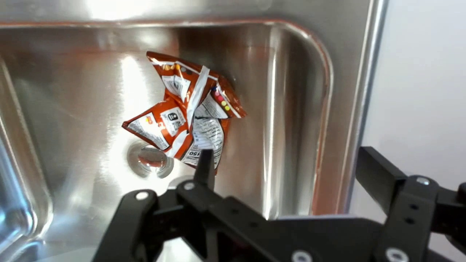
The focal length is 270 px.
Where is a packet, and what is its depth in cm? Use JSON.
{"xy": [189, 112], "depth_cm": 27.0}
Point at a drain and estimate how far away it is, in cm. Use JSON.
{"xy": [149, 162], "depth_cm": 38.9}
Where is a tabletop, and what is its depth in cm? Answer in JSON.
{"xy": [411, 102], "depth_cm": 21.2}
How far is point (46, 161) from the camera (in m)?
0.388
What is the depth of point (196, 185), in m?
0.113
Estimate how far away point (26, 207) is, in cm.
38.9
